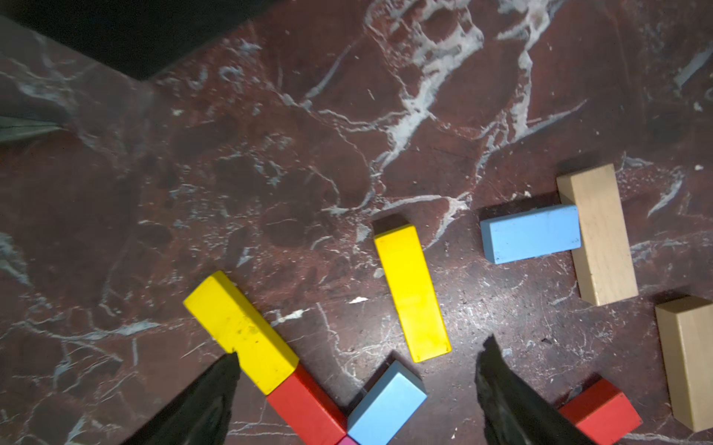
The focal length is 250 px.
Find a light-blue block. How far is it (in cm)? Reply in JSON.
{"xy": [538, 232], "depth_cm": 17.2}
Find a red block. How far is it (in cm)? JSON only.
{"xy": [300, 402], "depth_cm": 18.6}
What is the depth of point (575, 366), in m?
0.196
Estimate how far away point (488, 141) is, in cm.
18.3
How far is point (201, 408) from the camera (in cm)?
7.2
